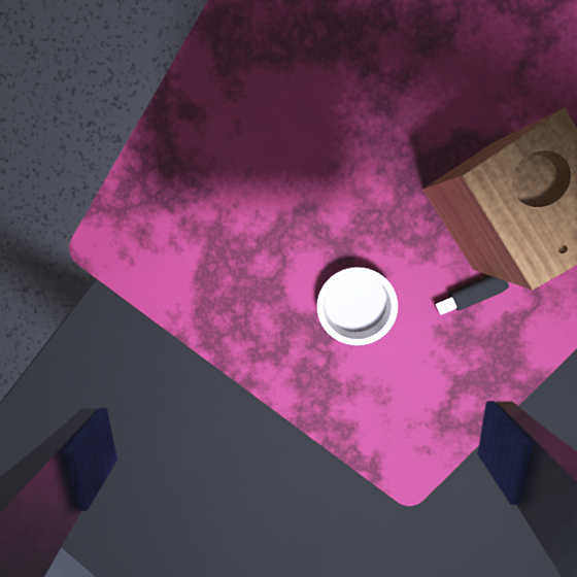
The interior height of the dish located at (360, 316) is 14 mm.
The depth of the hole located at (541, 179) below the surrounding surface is 10 mm.
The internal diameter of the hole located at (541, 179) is 26 mm.
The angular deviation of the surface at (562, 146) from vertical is 90°.
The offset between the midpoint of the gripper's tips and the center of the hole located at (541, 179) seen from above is 128 mm.
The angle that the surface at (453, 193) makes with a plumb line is 0°.
